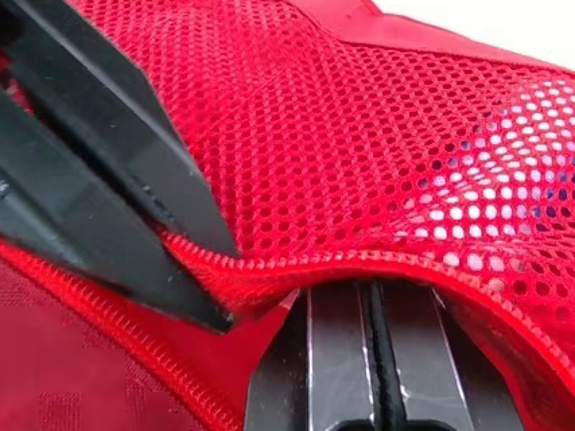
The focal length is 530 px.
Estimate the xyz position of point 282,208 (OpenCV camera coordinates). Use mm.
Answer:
(-1, -1, 102)

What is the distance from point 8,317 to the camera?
12.0cm

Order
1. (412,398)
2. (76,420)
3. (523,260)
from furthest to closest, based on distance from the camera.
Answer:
(76,420) → (523,260) → (412,398)

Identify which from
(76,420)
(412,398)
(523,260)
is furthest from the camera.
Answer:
(76,420)

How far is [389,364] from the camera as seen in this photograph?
0.064 m

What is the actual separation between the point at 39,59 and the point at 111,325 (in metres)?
0.051

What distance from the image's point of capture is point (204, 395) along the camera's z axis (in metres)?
0.099

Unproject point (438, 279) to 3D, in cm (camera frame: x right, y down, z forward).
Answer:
(2.1, 0.9, 7.2)

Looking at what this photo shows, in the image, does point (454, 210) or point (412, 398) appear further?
point (454, 210)

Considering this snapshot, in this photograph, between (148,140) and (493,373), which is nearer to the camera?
(493,373)

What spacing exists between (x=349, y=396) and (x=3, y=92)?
0.075 m

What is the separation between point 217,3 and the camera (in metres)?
0.159

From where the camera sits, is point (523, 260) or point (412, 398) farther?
point (523, 260)

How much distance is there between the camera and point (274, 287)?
3.32 inches

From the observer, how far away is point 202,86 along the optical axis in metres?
0.132

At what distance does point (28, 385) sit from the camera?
4.44 inches

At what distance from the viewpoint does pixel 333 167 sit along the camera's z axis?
112 mm

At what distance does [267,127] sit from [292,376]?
0.228 ft

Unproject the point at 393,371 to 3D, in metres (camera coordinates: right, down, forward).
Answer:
(0.013, 0.019, 0.062)

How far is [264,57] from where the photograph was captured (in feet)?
0.469

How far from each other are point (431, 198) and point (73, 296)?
74mm

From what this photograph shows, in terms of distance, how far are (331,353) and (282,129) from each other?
6.7 centimetres

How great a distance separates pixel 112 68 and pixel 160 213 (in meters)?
0.029
